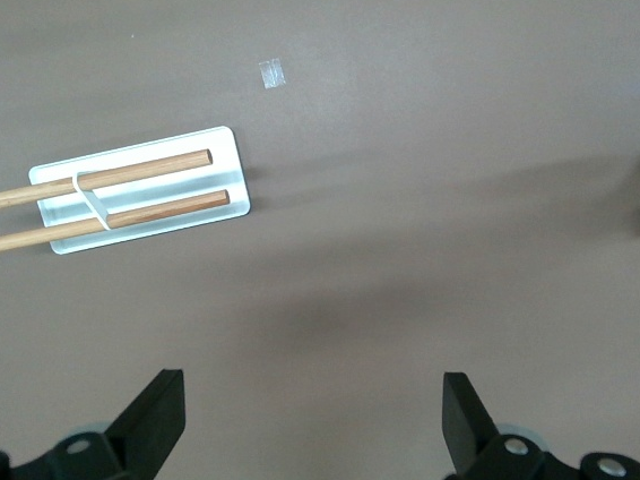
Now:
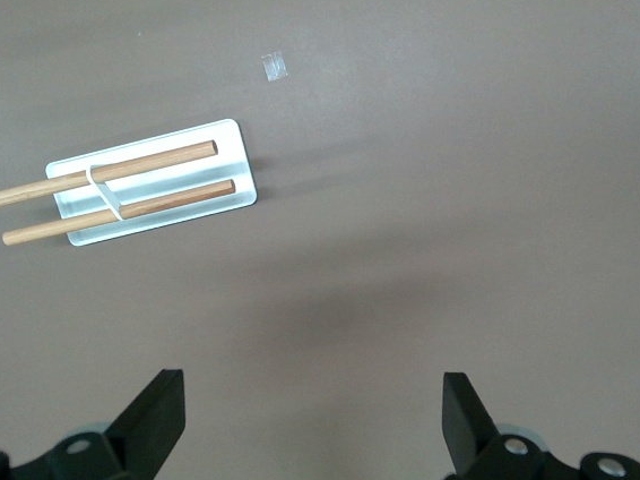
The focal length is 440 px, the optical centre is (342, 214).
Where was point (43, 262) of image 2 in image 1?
[23, 270]
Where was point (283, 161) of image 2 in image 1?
[278, 171]
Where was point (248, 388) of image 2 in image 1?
[236, 405]
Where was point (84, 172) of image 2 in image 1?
[70, 179]
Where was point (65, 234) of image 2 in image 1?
[47, 243]
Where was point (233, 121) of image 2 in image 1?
[228, 129]
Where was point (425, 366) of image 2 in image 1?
[419, 383]
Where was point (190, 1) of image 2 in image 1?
[186, 4]
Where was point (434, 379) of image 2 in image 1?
[428, 398]
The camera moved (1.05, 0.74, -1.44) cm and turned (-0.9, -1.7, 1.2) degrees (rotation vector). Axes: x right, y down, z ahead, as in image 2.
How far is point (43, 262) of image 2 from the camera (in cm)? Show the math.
In image 1: (23, 270)
Lens distortion: small
Corrected for the turn = (23, 270) rotated by (0.9, 1.7, -1.2) degrees = (44, 268)
Shift in y = 268 - 262 = 6 px, too small to triangulate
Depth by eye ~ 55.0 cm
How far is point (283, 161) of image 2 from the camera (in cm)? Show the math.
In image 1: (278, 171)
Lens distortion: small
Corrected for the turn = (278, 171) rotated by (0.9, 1.7, -1.2) degrees = (290, 165)
Shift in x = 290 - 283 = 7 px, too small to triangulate
Depth by eye ~ 53.6 cm
